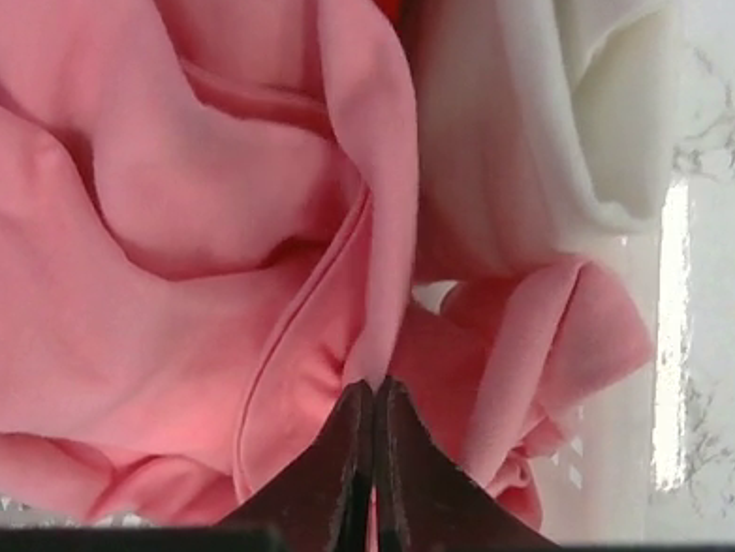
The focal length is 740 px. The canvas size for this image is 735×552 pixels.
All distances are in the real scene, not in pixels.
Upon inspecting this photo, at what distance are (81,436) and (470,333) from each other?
98 millimetres

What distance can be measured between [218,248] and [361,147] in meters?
0.04

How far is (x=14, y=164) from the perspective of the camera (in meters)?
0.15

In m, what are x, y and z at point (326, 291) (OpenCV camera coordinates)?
(-0.009, 0.004, 0.164)

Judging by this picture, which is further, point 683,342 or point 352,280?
point 683,342

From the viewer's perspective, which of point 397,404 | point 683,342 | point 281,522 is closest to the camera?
point 281,522

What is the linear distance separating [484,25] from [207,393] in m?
0.10

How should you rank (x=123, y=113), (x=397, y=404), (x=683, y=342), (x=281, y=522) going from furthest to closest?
(x=683, y=342)
(x=123, y=113)
(x=397, y=404)
(x=281, y=522)

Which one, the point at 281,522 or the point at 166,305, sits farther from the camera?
the point at 166,305

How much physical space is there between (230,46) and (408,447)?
9.8cm

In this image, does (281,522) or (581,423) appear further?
(581,423)

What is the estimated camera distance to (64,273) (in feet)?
0.52

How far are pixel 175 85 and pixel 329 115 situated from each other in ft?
0.11

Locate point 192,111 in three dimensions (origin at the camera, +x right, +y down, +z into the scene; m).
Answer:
(-0.036, -0.034, 0.153)

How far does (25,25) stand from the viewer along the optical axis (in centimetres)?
14.6

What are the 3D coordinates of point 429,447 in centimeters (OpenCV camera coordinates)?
(0.9, 2.5, 10.4)

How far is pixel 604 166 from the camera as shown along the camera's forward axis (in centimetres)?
14.0

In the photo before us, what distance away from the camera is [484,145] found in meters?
0.16

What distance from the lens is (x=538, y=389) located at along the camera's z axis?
15.1 cm

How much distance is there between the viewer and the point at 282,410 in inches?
6.81

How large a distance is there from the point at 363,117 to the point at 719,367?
20.6cm

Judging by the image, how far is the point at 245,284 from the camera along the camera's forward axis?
6.77 inches

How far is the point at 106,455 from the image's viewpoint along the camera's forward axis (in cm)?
20.7
